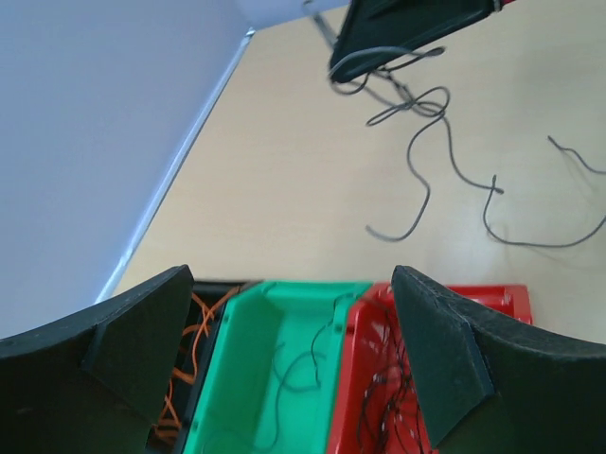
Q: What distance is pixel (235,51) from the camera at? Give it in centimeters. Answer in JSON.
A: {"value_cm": 76.2}
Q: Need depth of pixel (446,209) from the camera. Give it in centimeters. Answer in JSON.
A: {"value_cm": 36.7}
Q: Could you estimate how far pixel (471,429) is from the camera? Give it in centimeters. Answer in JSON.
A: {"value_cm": 8.3}
